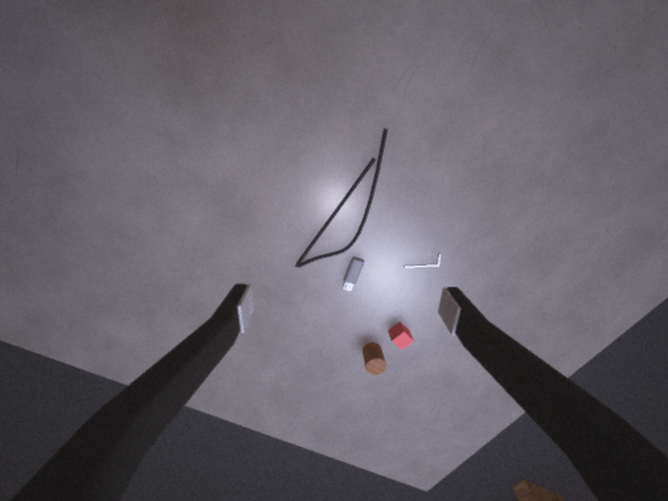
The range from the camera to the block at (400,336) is 38 cm.
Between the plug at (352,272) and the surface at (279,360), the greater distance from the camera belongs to the surface at (279,360).
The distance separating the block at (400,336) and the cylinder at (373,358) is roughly 5 cm.
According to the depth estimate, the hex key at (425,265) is 36 cm from the camera.
